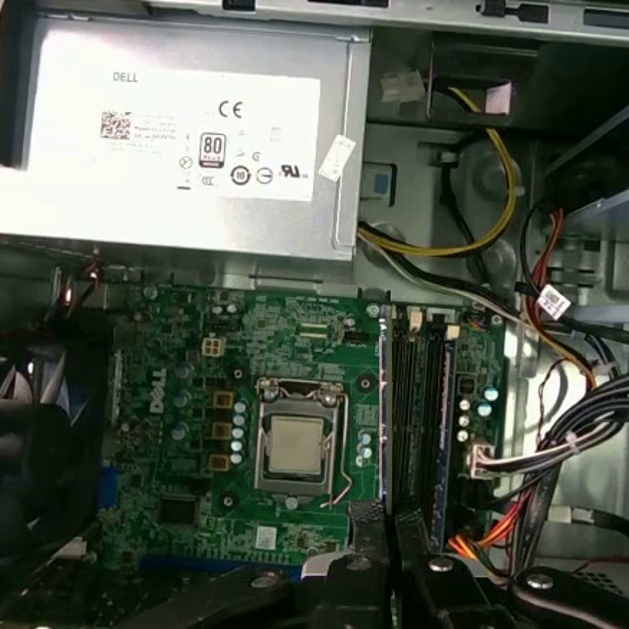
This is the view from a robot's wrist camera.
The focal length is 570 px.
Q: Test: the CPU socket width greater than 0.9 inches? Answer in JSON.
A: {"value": true}
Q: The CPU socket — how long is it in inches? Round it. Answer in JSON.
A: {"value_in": 3}
